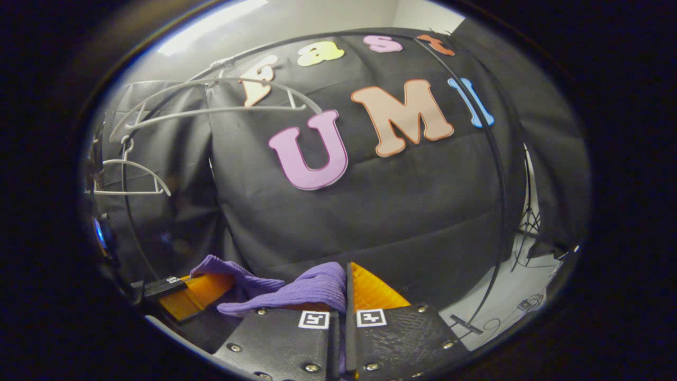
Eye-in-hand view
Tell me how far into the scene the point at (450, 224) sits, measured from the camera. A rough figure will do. About 53 cm
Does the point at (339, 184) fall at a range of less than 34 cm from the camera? No
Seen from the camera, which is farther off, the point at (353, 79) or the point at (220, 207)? The point at (220, 207)
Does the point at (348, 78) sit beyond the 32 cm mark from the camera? Yes
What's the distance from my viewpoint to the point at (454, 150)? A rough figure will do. About 51 cm
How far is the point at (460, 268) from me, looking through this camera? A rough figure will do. About 54 cm
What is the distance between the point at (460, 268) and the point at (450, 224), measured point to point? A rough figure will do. About 26 cm
